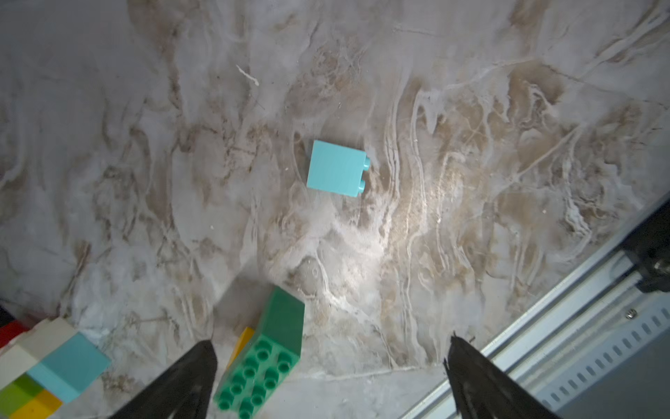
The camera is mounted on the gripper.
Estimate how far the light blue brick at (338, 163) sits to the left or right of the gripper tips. Right: 0.2 inches.
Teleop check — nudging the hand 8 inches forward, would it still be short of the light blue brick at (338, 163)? Nope.
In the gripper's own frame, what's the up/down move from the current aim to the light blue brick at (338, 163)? Up: 1.7 inches.
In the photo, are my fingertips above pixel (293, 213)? Nope.
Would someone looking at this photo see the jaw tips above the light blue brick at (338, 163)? Nope.
